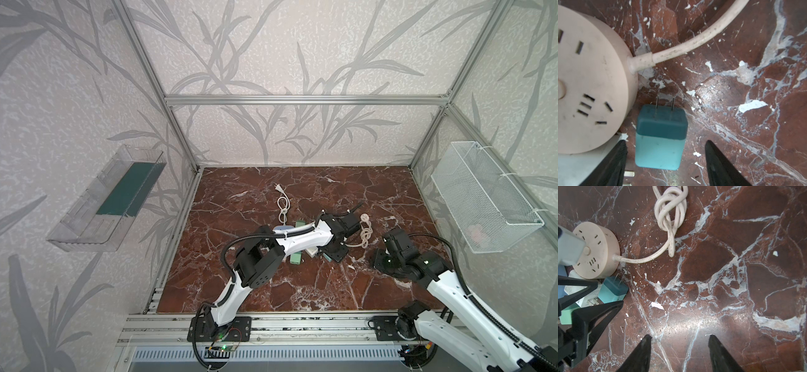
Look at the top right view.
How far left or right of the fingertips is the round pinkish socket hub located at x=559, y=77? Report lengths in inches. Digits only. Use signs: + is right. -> -2.8
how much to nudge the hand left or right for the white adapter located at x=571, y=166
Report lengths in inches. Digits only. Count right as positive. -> -2.9
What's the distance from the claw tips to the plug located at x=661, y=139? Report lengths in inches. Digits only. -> 0.3
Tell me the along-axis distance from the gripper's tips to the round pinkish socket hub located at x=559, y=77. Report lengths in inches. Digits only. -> 0.4
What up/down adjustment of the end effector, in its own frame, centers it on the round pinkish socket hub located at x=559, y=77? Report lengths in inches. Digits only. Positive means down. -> -2.1
